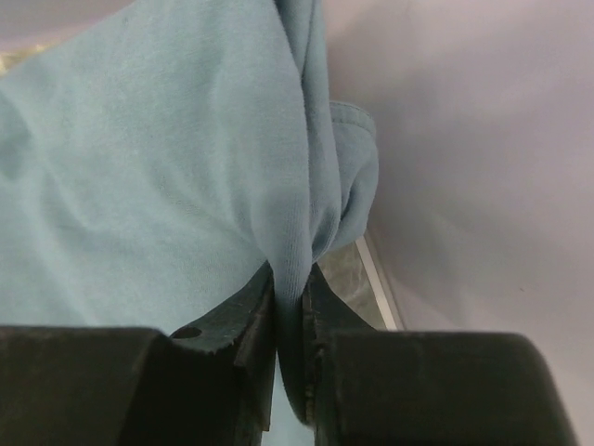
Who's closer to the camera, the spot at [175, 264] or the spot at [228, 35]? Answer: spot at [228, 35]
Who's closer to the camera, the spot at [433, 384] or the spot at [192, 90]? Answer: spot at [433, 384]
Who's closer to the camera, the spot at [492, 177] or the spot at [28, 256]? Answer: spot at [492, 177]
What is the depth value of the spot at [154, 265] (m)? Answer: 0.184
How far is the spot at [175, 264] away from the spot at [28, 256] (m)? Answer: 0.094
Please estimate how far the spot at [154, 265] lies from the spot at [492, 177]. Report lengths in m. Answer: 0.172
